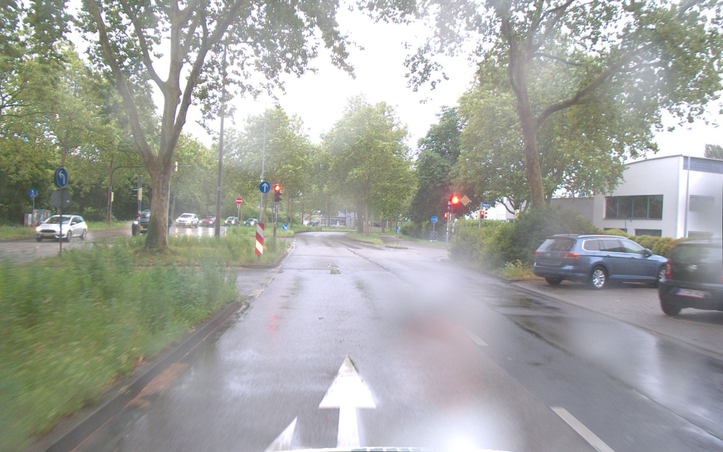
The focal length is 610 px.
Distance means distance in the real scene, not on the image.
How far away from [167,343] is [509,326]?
5.57 m

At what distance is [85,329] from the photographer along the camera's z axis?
6397 millimetres

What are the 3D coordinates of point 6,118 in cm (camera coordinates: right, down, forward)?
(-2066, -566, 3476)

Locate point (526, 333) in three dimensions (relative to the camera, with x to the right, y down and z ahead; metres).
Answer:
(2.38, 1.58, 9.07)

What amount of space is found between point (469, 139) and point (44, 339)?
54704 mm

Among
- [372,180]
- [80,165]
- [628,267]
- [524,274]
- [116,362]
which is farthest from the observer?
[372,180]

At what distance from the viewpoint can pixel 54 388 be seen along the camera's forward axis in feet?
14.2

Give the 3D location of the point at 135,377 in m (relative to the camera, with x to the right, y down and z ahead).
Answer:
(-2.04, 1.30, 5.35)

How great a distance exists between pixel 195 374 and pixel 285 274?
13472 mm

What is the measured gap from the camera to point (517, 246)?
21052 mm

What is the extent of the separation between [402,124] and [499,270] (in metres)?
48.9

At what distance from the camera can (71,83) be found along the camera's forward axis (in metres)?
44.2

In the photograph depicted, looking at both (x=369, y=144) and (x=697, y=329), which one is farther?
(x=369, y=144)

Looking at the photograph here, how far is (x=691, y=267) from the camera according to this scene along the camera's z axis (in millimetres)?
11495

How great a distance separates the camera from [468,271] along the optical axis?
22.0 metres

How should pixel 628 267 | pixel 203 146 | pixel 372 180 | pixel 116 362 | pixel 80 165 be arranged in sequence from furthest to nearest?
pixel 203 146
pixel 372 180
pixel 80 165
pixel 628 267
pixel 116 362

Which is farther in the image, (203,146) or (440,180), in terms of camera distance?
(203,146)

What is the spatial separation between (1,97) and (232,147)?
30388mm

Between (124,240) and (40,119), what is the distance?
2090 cm

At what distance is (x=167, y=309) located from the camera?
21.8ft

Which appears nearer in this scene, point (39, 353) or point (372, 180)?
point (39, 353)

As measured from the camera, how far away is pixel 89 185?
178 ft

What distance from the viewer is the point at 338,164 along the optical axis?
205ft
